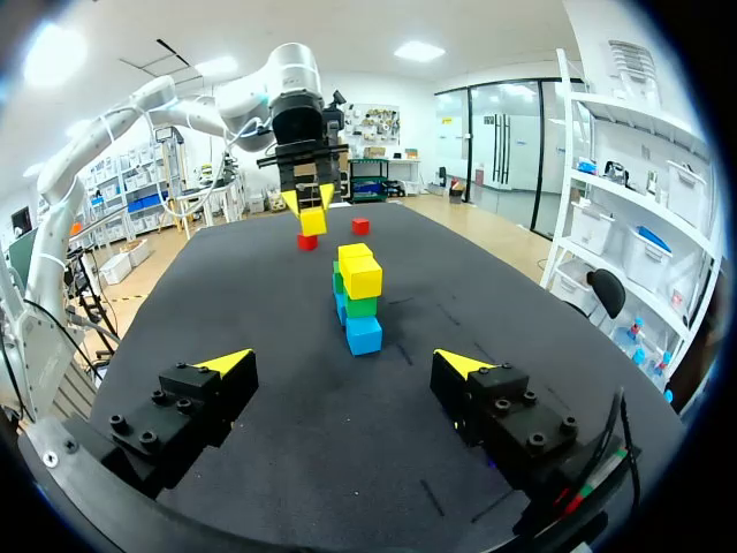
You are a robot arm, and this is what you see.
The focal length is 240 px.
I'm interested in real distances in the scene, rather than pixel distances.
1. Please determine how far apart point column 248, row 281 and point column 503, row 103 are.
Around 431 centimeters.
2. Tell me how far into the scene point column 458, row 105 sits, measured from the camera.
That's 356 centimeters.
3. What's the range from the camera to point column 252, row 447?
Approximately 14 centimeters.
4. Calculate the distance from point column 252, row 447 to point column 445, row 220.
Roughly 338 centimeters.
